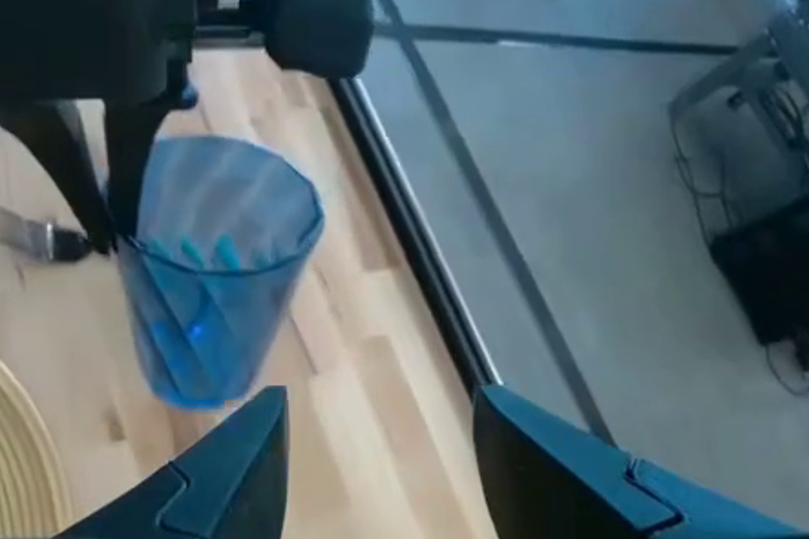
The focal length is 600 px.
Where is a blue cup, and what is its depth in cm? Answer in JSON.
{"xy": [214, 254], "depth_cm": 25.9}
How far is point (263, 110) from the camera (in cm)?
52.7
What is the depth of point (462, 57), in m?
2.178
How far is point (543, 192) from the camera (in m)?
2.077
